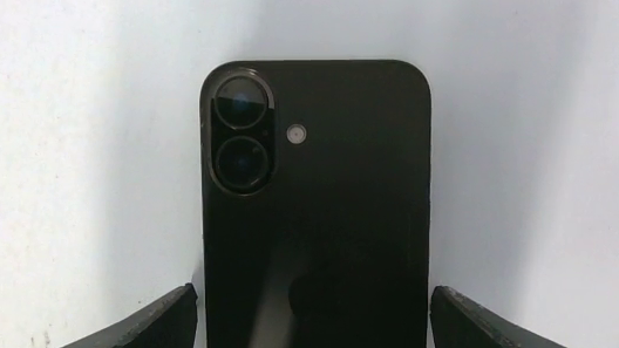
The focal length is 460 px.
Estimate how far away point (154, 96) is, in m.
0.146
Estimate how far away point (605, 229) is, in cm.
15.0
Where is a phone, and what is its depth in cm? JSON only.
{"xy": [318, 145], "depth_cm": 14.4}
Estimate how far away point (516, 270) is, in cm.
15.2
